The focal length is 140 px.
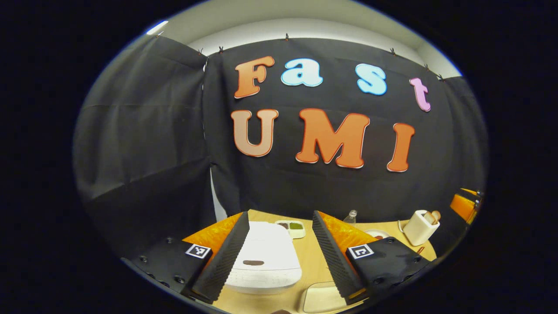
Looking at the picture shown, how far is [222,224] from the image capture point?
0.109 meters

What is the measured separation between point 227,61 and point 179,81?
0.418m

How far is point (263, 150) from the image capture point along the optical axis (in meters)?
0.811

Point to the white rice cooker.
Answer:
[265,257]

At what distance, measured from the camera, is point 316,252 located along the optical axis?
465 mm

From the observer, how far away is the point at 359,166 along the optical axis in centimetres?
61.7

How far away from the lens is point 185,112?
0.711 meters

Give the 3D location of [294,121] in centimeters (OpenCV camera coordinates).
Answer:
(8.2, -23.2, 69.5)

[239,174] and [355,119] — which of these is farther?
[239,174]

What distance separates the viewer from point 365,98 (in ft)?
1.740

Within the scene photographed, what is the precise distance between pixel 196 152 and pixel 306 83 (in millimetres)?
838

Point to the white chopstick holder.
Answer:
[420, 227]

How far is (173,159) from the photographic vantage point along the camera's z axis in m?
0.628

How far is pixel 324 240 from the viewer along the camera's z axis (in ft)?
0.323

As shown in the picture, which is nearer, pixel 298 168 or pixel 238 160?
pixel 298 168

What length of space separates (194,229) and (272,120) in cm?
107.5

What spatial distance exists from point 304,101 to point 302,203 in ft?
2.101

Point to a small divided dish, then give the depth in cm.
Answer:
[292,227], 65.8 cm

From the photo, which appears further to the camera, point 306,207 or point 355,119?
point 306,207

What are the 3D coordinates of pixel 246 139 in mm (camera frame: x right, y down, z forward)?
(-208, -147, 852)
